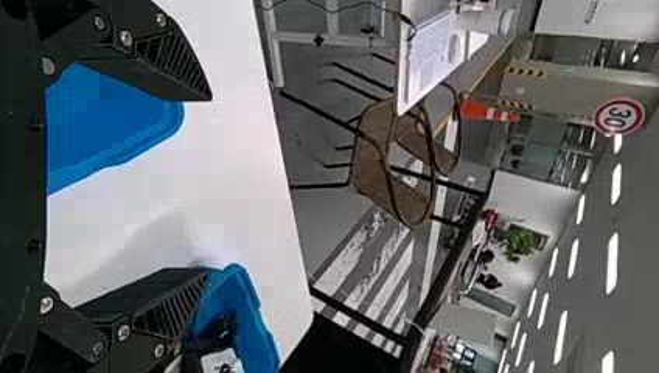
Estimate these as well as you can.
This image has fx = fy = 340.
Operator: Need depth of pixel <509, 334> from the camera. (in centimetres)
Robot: Looks like 921.3 cm.
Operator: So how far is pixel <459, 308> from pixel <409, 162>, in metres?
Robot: That's roughly 2.324 m.
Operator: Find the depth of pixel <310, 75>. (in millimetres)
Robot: 1804 mm, roughly.
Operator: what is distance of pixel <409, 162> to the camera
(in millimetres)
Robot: About 3702 mm.
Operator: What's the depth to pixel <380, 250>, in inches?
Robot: 146.7 in.
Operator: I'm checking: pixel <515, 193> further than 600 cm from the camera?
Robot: Yes
